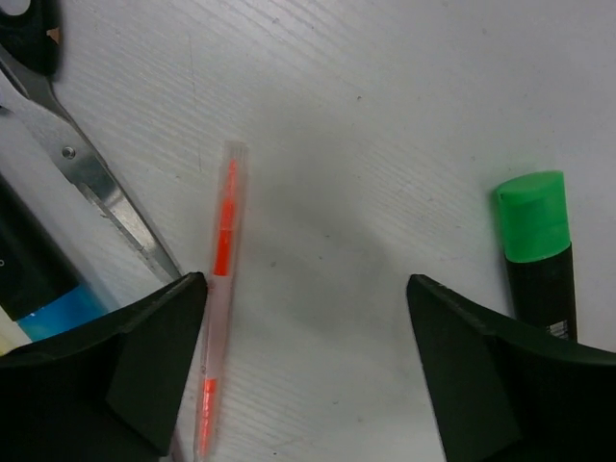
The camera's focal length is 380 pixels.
Input: Quick one: lateral offset from the jaws to the thin orange pen at pixel 236,151?
A) right 1in
B) left 1in
Output: B)
